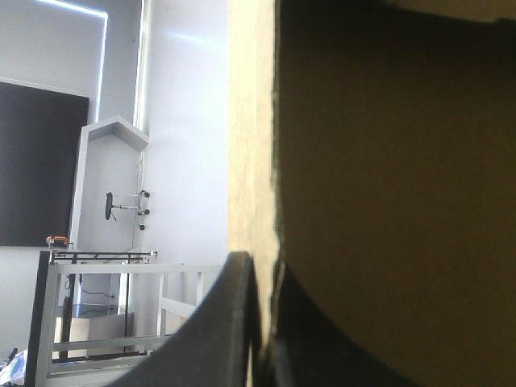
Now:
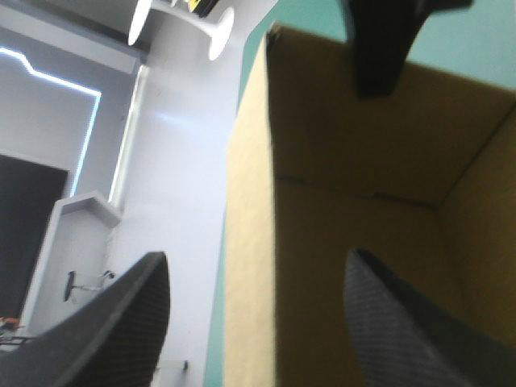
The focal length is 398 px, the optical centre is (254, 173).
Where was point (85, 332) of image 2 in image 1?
on the gripper
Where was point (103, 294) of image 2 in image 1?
on the gripper
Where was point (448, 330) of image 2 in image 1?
on the gripper
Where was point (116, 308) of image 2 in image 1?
on the gripper
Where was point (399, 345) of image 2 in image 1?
on the gripper
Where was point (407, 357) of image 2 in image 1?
on the gripper
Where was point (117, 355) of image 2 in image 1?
on the gripper
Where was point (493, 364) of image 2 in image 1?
on the gripper
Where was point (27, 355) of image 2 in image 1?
on the gripper
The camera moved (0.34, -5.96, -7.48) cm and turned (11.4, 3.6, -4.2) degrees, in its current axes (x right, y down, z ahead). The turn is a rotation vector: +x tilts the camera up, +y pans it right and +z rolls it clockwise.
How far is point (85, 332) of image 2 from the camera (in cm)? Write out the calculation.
Same point in image 1: it moves with the camera, so can't triangulate
Estimated depth ≈ 7.5 cm
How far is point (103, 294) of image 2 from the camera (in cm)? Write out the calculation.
Same point in image 1: it moves with the camera, so can't triangulate
Estimated depth ≈ 9.0 cm
